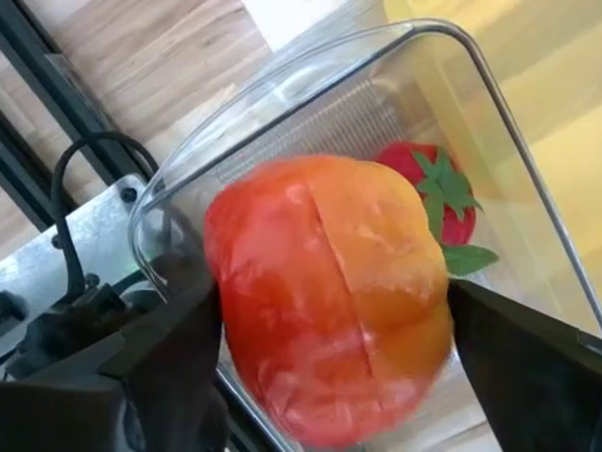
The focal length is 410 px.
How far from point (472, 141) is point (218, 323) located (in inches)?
8.34

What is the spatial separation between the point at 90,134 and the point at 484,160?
0.234m

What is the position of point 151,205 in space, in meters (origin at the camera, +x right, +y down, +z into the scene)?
(-0.059, -0.008, 0.160)

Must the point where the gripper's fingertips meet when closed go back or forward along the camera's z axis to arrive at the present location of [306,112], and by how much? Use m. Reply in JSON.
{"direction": "forward", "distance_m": 0.134}

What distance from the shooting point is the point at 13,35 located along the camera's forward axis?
0.702 feet

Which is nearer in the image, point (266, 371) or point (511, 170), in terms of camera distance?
point (266, 371)

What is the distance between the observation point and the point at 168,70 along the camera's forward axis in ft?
0.780

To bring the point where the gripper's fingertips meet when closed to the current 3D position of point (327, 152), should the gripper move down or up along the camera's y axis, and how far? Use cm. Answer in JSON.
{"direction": "up", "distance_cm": 6.5}

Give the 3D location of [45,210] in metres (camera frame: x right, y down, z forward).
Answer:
(-0.152, -0.009, 0.240)

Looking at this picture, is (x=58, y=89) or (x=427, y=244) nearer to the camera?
(x=427, y=244)

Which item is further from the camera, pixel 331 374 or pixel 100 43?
pixel 100 43

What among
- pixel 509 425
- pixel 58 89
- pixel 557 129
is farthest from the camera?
pixel 557 129

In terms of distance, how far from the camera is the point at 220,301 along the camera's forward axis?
9.8 centimetres

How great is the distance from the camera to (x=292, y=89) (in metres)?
0.151

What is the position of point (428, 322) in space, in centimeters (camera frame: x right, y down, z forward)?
(2.8, 2.1, 9.0)

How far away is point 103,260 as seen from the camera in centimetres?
24.7

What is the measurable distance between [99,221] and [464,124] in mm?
227

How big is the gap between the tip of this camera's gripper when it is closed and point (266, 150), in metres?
0.156

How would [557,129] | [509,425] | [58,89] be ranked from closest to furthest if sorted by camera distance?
[509,425], [58,89], [557,129]

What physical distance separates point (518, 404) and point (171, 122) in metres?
0.229

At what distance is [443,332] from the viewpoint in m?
0.094

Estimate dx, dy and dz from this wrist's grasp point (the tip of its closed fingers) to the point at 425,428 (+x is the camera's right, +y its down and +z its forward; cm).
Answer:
(8.8, 13.9, 20.7)

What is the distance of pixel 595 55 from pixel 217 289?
0.264 metres

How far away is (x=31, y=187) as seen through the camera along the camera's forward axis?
0.236 m

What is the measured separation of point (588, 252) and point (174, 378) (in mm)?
294

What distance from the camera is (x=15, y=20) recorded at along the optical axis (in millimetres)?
212

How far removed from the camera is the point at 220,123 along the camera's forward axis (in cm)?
15.6
